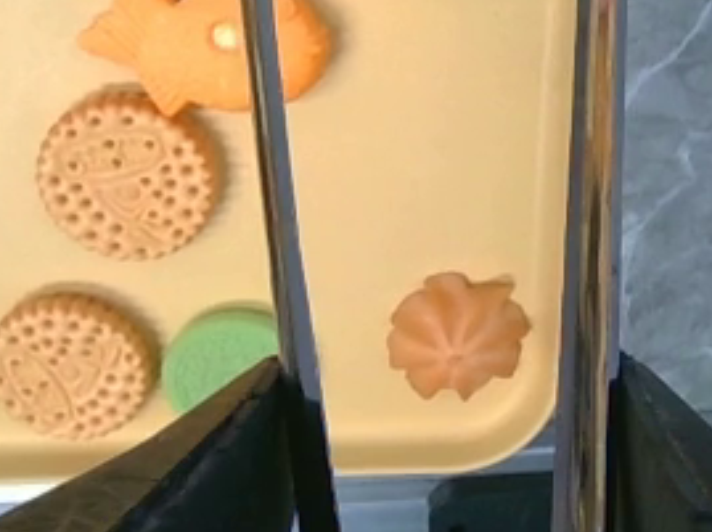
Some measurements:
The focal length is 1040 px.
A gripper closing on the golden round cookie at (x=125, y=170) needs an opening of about five centimetres.
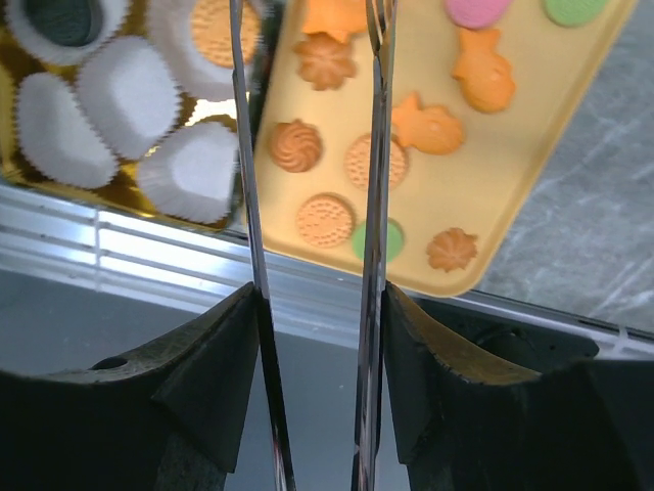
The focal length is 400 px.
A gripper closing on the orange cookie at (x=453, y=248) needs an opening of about four centimetres.
